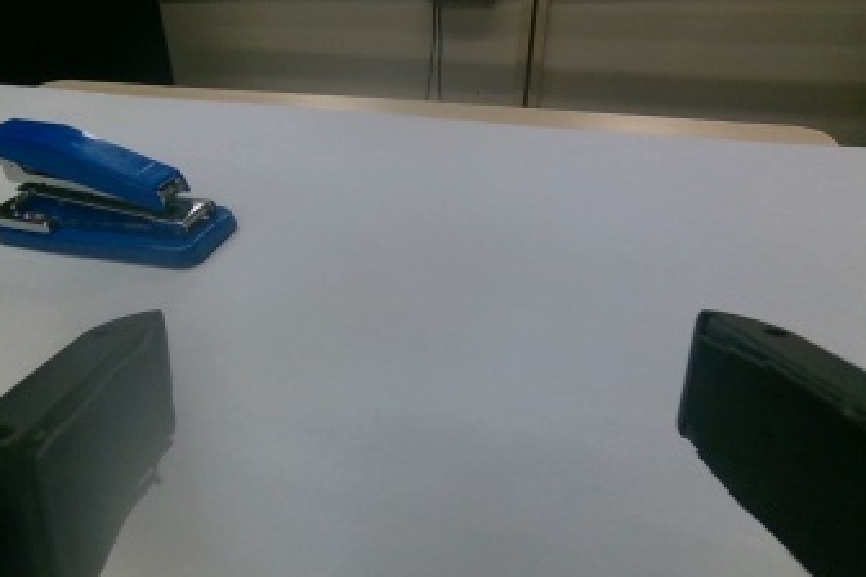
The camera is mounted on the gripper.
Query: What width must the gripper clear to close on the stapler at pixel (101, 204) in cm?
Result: Approx. 5.7 cm
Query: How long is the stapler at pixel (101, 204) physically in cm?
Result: Approx. 12.3 cm
